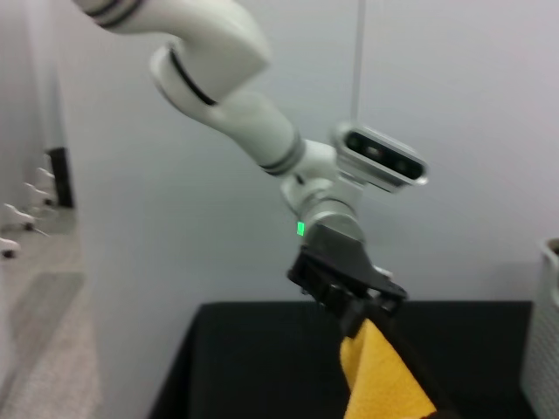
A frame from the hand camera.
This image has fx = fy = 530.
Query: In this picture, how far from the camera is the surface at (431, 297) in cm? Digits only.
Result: 86.9
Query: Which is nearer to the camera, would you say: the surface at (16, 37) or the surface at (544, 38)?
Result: surface at (544, 38)
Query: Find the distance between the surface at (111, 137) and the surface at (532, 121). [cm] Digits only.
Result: 60.3
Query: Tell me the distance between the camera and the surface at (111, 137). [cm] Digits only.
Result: 72.8
